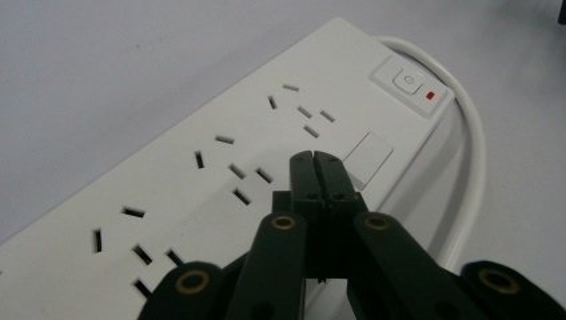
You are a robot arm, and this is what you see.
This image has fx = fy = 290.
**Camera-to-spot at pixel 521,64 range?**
0.224 m.

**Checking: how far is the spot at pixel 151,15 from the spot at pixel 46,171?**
0.118 m.

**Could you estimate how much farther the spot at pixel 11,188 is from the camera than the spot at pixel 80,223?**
0.025 m.

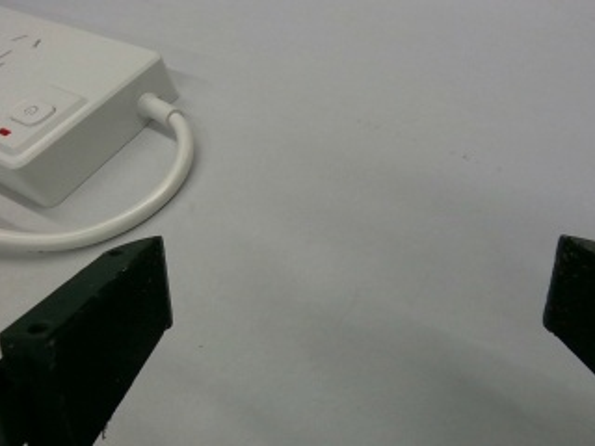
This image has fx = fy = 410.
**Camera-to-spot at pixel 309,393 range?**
0.118 m.

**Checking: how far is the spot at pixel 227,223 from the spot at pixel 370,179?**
0.060 m.

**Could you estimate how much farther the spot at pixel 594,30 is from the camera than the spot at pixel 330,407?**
0.099 m.

